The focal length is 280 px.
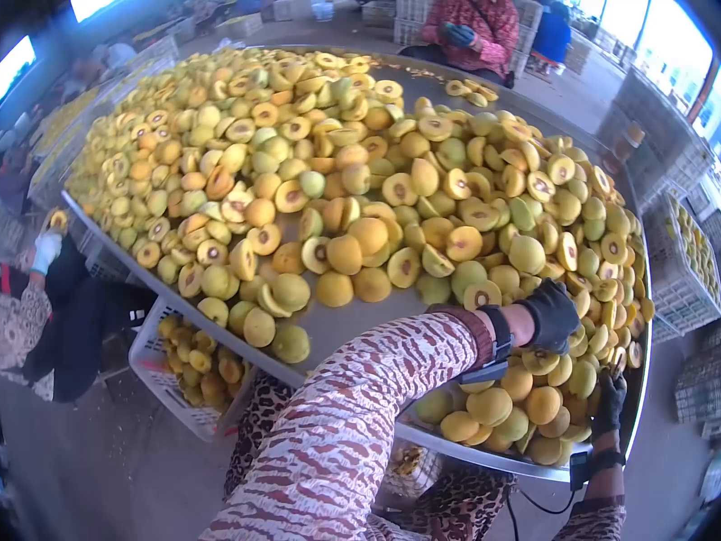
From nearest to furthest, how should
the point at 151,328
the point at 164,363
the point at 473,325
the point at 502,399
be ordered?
the point at 473,325
the point at 502,399
the point at 151,328
the point at 164,363

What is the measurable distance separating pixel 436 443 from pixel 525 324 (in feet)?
0.698

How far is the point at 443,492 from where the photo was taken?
0.378m

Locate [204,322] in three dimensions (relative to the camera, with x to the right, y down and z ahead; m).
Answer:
(-0.263, 0.086, 0.408)

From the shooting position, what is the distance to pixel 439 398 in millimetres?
401

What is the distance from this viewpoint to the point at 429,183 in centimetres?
47.4

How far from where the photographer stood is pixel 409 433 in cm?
33.8

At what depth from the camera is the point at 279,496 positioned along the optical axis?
0.347ft

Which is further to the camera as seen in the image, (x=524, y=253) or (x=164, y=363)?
(x=164, y=363)

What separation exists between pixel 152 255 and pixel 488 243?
2.245 feet

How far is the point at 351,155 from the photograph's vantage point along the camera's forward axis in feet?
1.708

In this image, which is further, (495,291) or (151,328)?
(151,328)

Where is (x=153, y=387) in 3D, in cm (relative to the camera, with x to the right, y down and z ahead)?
(-51.3, 28.6, 49.5)

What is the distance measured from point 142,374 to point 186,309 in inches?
12.57

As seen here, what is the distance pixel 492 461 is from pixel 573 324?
0.242 meters

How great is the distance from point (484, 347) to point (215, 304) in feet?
1.335

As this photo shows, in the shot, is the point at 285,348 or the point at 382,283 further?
the point at 382,283

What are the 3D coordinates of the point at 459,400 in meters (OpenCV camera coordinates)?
(0.164, 0.212, 0.398)

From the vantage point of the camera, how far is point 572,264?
421mm

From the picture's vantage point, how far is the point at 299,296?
17.34 inches

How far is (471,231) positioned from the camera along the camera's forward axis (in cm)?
43.5

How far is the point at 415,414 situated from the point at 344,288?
9.53 inches

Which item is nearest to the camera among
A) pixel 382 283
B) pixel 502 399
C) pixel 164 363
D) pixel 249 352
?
pixel 502 399
